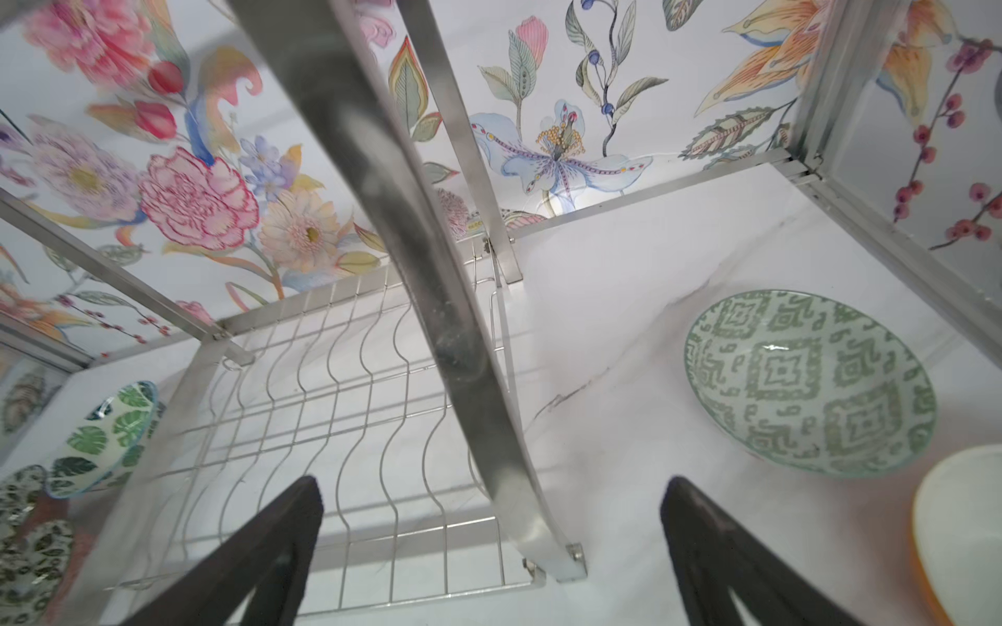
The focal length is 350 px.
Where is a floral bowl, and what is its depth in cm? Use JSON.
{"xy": [805, 379], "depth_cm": 25.2}
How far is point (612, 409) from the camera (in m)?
0.294
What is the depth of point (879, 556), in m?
0.201
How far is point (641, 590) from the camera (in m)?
0.223
